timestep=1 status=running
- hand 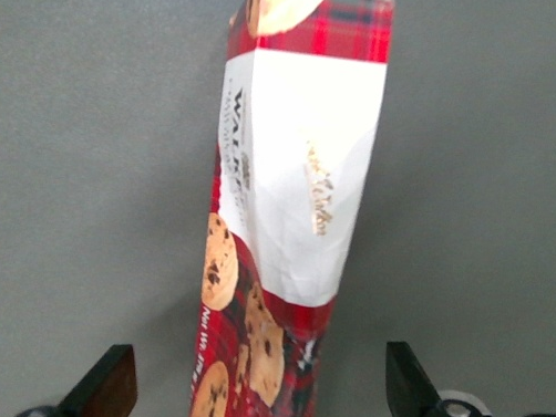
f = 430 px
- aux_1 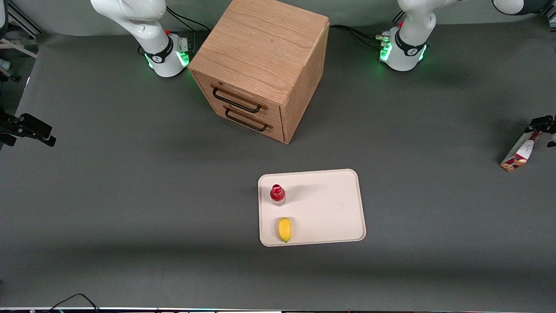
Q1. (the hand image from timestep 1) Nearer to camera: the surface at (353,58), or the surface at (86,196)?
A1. surface at (353,58)

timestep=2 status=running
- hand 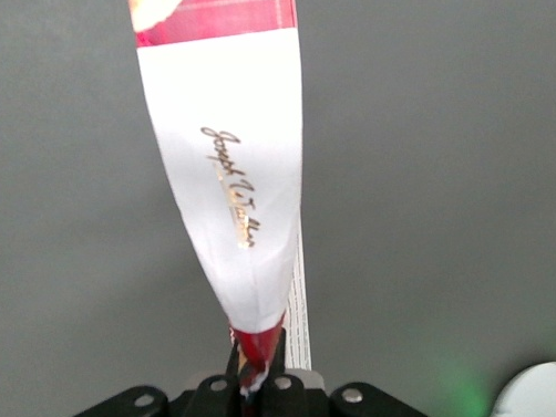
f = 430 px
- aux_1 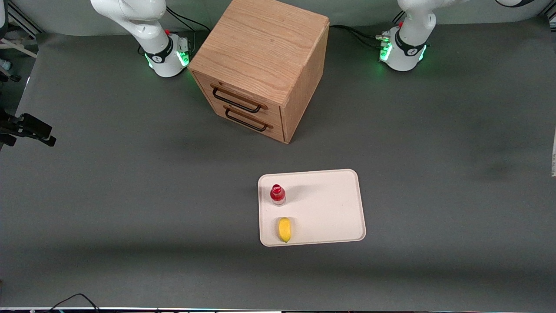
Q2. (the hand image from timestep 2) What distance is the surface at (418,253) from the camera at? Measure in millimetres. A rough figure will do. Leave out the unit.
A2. 527

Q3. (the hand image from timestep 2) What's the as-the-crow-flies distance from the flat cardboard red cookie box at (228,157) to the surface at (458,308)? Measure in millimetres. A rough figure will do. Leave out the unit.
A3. 545

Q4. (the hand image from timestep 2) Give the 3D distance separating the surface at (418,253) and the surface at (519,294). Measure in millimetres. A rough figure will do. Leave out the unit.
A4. 186

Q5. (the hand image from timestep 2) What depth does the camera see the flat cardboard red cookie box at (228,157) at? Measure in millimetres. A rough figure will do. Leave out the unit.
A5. 108

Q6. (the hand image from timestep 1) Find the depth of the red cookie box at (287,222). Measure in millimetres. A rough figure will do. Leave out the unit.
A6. 137

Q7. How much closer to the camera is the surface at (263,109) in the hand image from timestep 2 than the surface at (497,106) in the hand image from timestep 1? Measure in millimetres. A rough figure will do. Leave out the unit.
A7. 119

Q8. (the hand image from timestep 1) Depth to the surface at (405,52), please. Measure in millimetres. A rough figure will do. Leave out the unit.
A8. 212

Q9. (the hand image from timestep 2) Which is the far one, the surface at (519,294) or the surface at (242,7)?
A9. surface at (519,294)

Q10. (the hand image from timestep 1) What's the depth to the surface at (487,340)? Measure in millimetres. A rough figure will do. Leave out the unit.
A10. 259

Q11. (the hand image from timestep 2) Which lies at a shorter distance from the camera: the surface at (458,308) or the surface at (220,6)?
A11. surface at (220,6)

